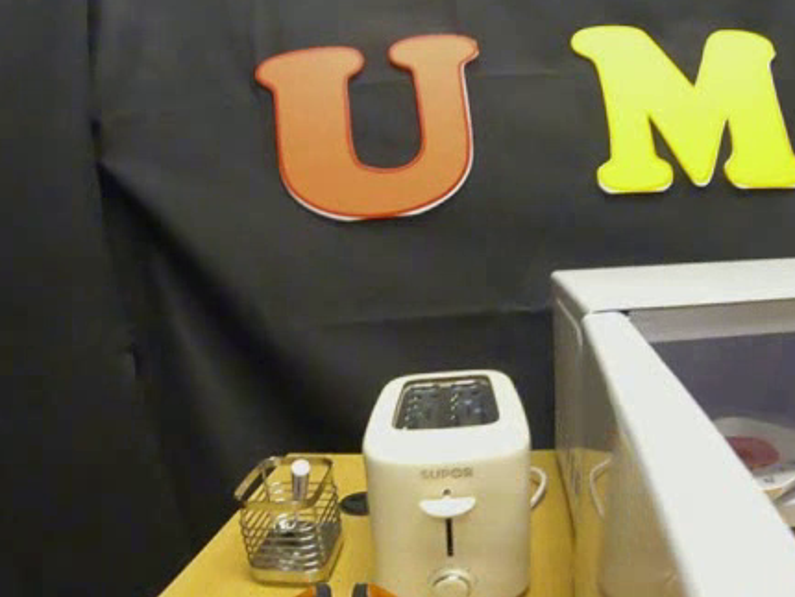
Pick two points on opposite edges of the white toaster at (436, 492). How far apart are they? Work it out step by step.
Physical span ≈ 10.8 cm
Edge pixels: (368, 498), (530, 486)
Apparent span = √((530 - 368)² + (498 - 486)²) = 162 px
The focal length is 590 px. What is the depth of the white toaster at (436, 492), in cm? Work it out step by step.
Distance from the camera = focal length × physical span / apparent span = 590 × 10.8 / 162 = 39.3 cm
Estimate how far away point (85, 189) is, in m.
0.702
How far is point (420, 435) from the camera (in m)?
0.394
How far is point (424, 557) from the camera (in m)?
0.381
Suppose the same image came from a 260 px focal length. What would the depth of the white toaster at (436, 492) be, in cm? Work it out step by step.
Distance from the camera = focal length × physical span / apparent span = 260 × 10.8 / 162 = 17.3 cm
